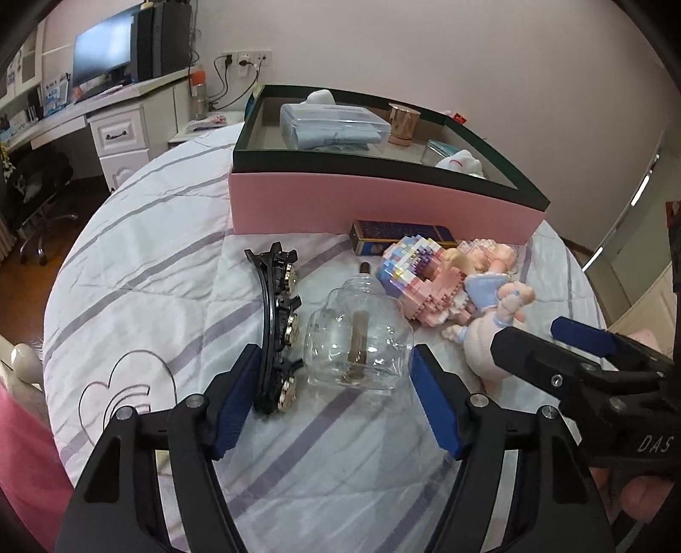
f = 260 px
Is it point (213, 156) or point (130, 233) that's closer to the camera?
Comparing point (213, 156) and point (130, 233), the smaller distance from the camera belongs to point (130, 233).
Is it point (145, 267) or point (487, 185) that's closer to the camera?
Comparing point (145, 267) and point (487, 185), the smaller distance from the camera belongs to point (145, 267).
Is it point (391, 101) or point (209, 173) that's closer to the camera?
Comparing point (391, 101) and point (209, 173), the smaller distance from the camera belongs to point (209, 173).
How much distance lies between point (333, 304) and point (130, 233), point to point?
The straight-line distance between point (333, 304) and point (130, 233) is 15.4 centimeters.
What's the depth of point (333, 304) in this frame?
Point (333, 304) sits 12.0 centimeters from the camera.
If I drew a straight line from point (209, 173) to point (145, 267), how long would it be?
Point (209, 173) and point (145, 267) are 11.7 centimeters apart.
